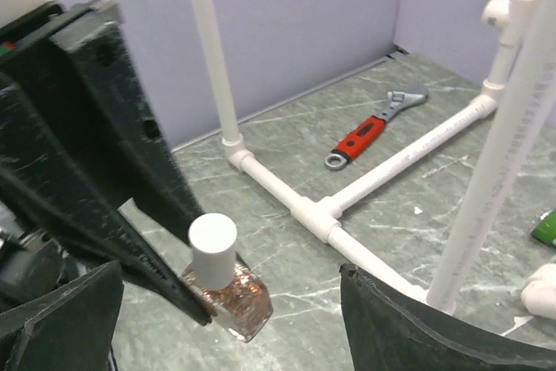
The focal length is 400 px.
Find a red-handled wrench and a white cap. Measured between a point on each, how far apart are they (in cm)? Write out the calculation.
Red-handled wrench: pixel (407, 98), depth ~ 68.2 cm
White cap: pixel (212, 228), depth ~ 13.5 cm
Gap in the image plane ~ 35.7 cm
Depth gap = 68.2 - 13.5 = 54.7 cm
Straight-line distance = sqrt(gap in the image plane**2 + depth gap**2) = sqrt(35.7**2 + 54.7**2) = 65.3 cm
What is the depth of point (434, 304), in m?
0.40
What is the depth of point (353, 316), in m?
0.13
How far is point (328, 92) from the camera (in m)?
0.75
